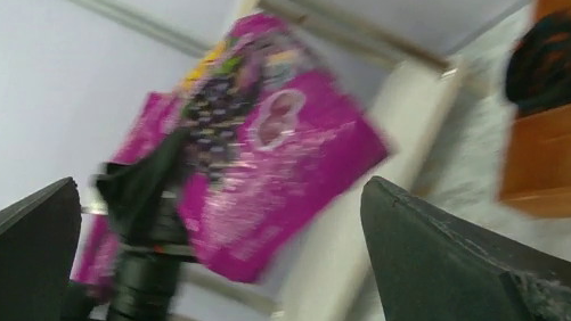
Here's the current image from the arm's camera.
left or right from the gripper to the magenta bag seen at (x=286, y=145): right
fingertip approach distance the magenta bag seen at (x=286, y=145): 84 mm
